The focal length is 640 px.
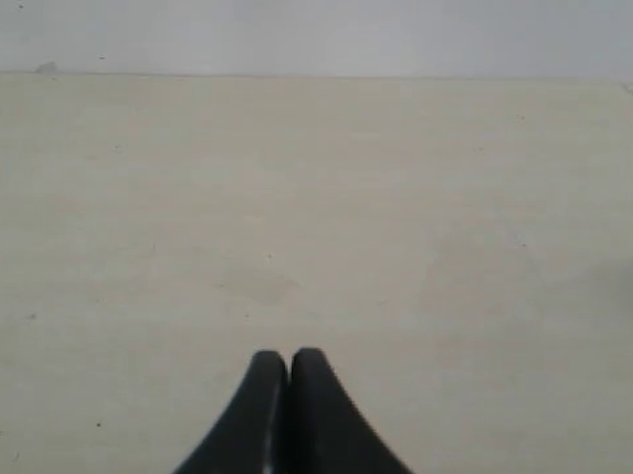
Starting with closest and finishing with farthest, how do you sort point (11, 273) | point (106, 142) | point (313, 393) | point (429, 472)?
1. point (313, 393)
2. point (429, 472)
3. point (11, 273)
4. point (106, 142)

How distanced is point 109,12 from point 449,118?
345mm

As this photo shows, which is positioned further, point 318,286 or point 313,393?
point 318,286

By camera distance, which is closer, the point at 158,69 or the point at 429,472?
the point at 429,472

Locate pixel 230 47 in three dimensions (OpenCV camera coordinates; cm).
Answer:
(-8.7, -19.2, 64.7)

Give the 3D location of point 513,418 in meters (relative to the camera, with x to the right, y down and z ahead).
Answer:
(0.100, 0.092, 0.335)

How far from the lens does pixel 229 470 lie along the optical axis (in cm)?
7.7

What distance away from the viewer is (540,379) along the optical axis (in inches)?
14.06

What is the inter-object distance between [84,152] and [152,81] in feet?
0.49

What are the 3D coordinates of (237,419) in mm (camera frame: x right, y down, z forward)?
(-11, 25, 90)

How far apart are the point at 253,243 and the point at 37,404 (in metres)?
0.17

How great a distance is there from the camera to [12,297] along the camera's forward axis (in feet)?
1.26

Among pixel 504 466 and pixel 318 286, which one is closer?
pixel 504 466

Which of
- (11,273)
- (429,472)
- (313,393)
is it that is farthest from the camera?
(11,273)

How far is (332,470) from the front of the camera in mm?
79

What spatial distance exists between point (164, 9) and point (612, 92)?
1.522 ft

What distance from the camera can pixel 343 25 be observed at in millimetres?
636

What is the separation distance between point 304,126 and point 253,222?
16.1 cm

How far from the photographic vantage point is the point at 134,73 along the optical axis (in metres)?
0.66

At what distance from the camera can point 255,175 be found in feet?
1.68

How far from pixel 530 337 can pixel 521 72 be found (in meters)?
0.38

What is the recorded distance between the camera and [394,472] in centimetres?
7.9

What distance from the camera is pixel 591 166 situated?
1.807ft
